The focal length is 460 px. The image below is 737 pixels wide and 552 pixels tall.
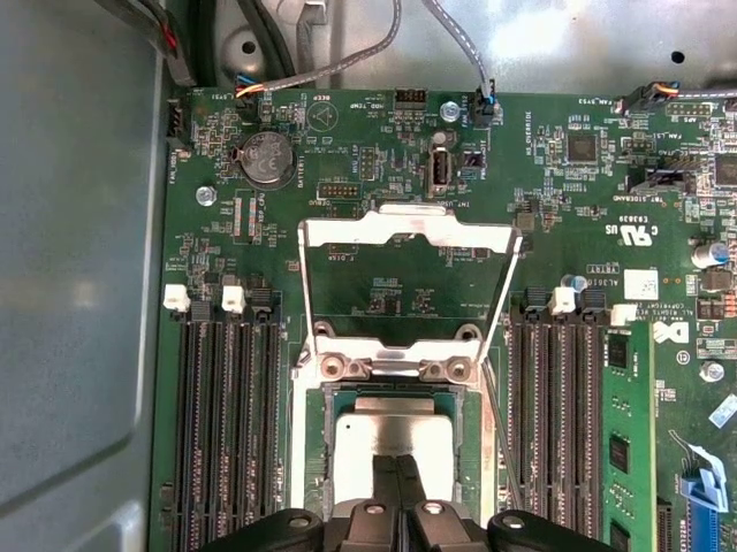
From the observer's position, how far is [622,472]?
0.152m

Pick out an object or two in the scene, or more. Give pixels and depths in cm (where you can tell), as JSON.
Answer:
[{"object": "cpu cover", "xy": [403, 228]}, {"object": "motherboard", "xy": [379, 151], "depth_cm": 17.8}]

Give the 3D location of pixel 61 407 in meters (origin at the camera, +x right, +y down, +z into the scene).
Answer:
(-0.085, 0.035, 0.124)

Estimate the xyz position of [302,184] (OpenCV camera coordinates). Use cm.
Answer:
(-2.6, -3.8, 17.7)

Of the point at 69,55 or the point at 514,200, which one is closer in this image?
the point at 69,55

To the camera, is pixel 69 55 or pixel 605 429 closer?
pixel 69 55

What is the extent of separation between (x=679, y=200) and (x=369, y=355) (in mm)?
135

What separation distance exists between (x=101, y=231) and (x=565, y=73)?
7.54 inches

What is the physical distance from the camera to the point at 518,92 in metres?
0.179

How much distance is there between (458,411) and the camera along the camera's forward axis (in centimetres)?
16.7

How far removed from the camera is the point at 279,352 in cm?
17.1

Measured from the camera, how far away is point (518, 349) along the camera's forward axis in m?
0.170

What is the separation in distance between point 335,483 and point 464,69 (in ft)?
0.573

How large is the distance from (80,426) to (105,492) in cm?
2.9

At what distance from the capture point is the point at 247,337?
0.556 ft

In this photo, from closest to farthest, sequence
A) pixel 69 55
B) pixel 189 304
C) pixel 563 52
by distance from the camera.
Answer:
pixel 69 55
pixel 189 304
pixel 563 52

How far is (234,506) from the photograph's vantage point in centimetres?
16.7

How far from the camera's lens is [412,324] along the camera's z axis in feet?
0.569
